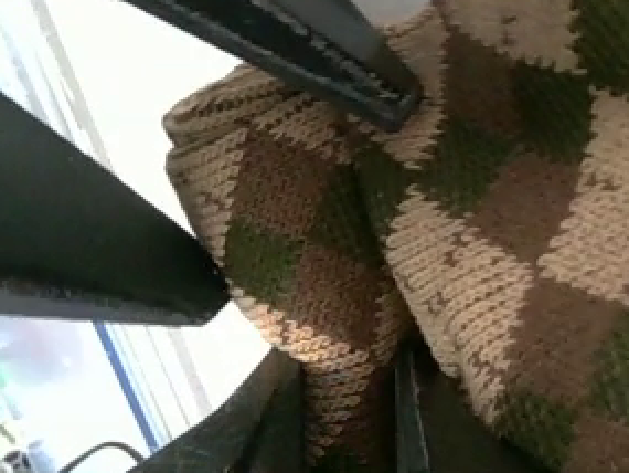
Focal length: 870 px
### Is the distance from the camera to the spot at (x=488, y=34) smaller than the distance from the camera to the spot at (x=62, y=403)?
yes

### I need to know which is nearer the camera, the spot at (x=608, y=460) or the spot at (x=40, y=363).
the spot at (x=608, y=460)

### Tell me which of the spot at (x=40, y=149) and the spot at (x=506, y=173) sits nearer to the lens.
the spot at (x=506, y=173)

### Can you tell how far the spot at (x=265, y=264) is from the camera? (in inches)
about 5.0 in

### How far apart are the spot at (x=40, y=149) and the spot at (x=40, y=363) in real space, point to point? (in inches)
about 15.8 in

